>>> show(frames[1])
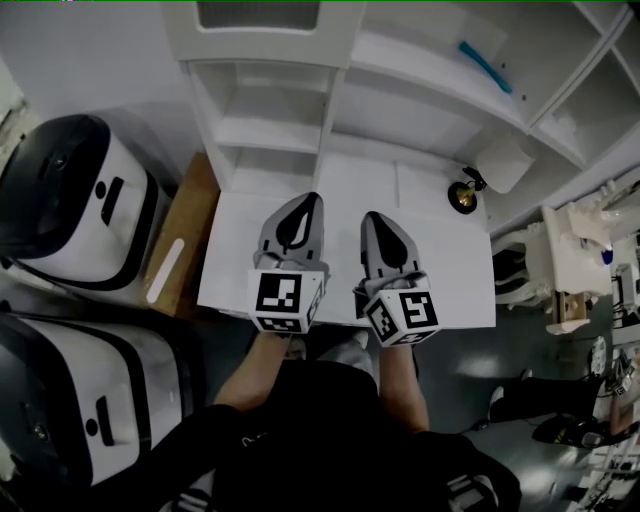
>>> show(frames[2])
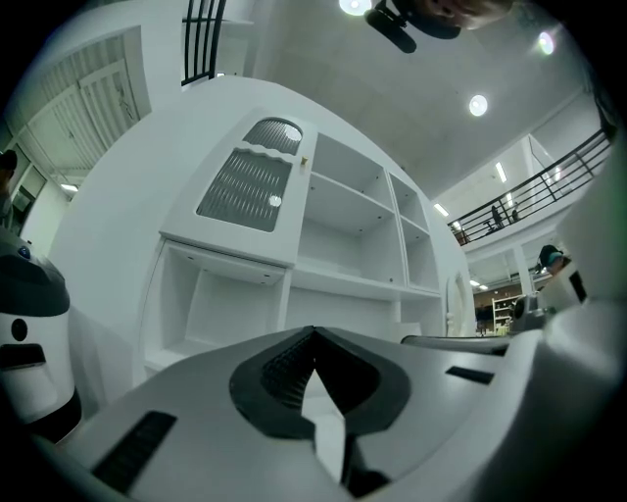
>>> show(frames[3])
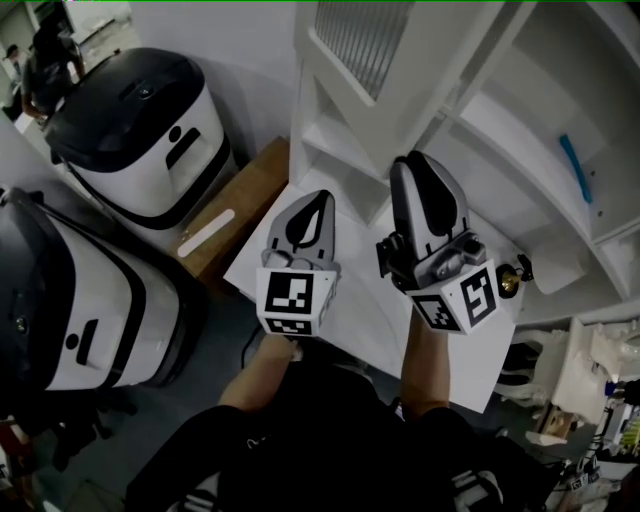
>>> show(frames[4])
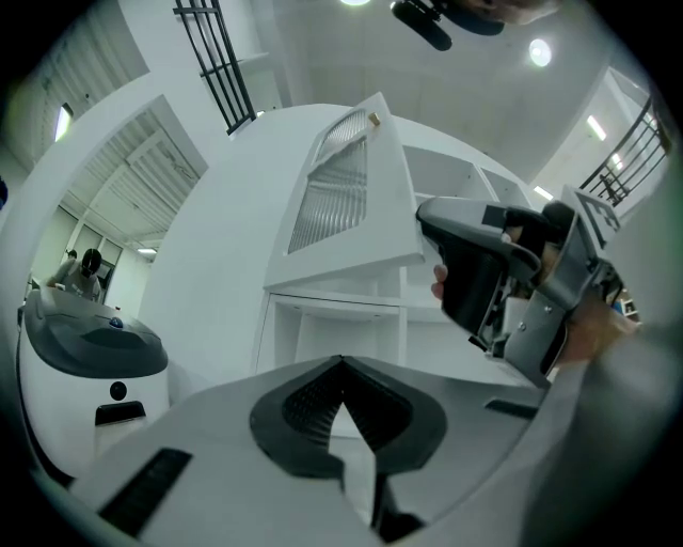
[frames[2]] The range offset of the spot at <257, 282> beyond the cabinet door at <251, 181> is 12.3 cm.
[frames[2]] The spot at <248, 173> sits 35.0 cm from the camera.
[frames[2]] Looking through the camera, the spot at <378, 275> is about 56.7 cm away.
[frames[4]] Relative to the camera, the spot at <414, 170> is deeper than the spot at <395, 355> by 30.0 cm.
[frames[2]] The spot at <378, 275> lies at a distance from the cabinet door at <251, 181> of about 55.2 cm.
